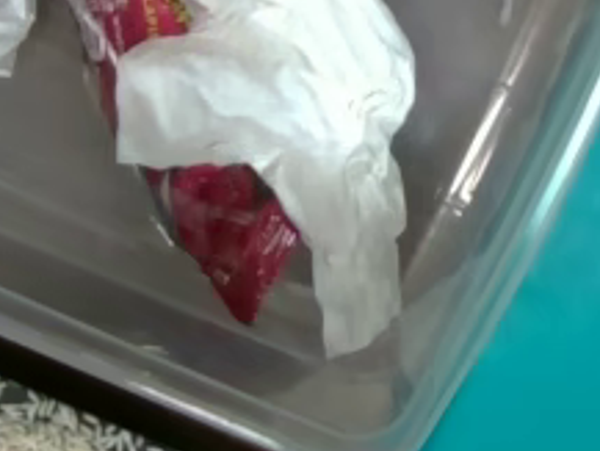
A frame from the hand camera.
* **depth to the surface at x=510, y=380 (cm):** 33.0
* **the surface at x=266, y=228-the surface at x=427, y=231 closer to camera:** surface at x=266, y=228
* **est. distance the surface at x=269, y=197 to the surface at x=266, y=228 (cm):** 1.0
* **the surface at x=269, y=197 vs the surface at x=67, y=148 closest:** surface at x=269, y=197
* **est. distance the surface at x=123, y=222 to the surface at x=67, y=148 (cm):** 3.2
* **depth of the surface at x=338, y=325 (cm):** 29.6
